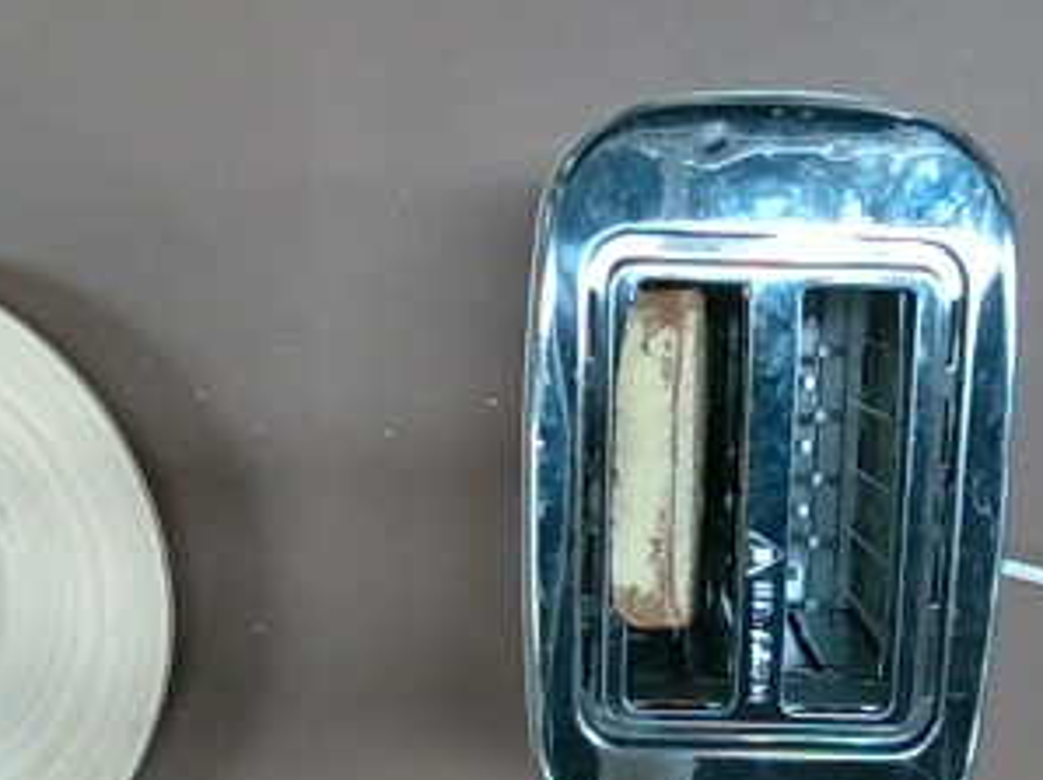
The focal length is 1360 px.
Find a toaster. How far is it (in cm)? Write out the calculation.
Pixel: (771, 316)
Edges: (526, 487), (1006, 487)
Size in pixels = 1006 - 526 = 480 px
Physical size ≈ 15.4 cm
Depth = focal length · physical size / size in pixels = 1360 · 15.4 / 480 = 43.6 cm
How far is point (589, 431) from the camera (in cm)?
42.8
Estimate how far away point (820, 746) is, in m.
0.447
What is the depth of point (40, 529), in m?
0.594
